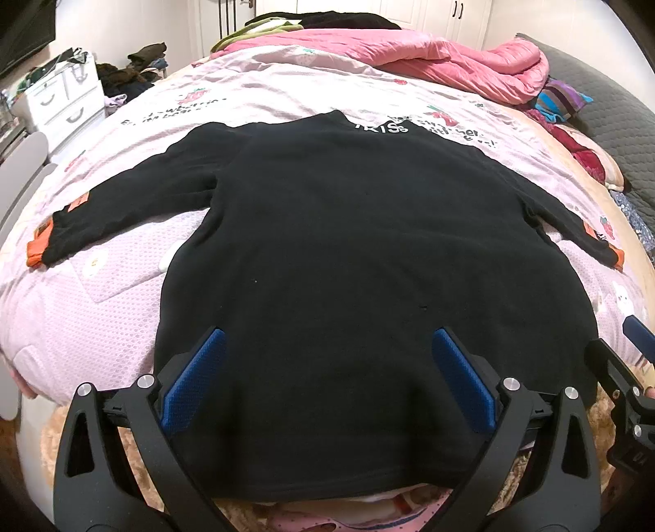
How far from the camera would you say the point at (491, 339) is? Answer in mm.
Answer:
The camera is 157mm from the point at (491, 339).
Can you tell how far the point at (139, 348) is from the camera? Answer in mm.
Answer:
It's 140mm away.
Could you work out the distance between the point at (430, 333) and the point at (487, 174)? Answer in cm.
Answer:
Straight line: 28.0cm.
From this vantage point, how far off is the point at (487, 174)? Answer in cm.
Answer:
30.2cm or so.
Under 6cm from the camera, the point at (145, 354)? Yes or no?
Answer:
No
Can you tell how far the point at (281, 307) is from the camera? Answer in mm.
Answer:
Depth: 162mm.
